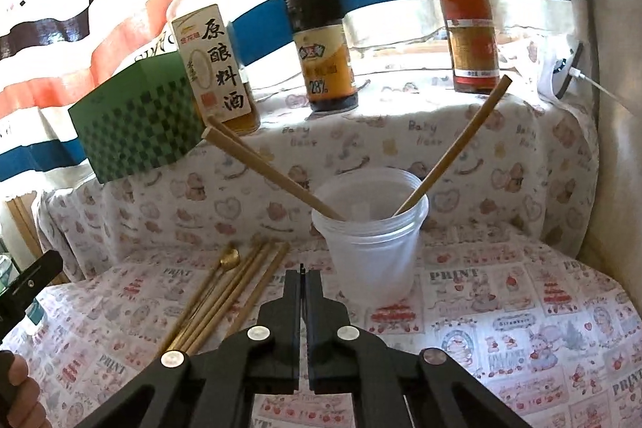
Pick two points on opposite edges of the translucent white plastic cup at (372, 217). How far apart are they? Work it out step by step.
True size ≈ 13.1 cm
Endpoints: (354, 170), (404, 298)
Apparent size = sqrt((404 - 354)^2 + (298 - 170)^2) = 137 px
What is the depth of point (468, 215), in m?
0.297
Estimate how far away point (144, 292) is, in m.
0.333
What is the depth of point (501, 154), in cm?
24.9
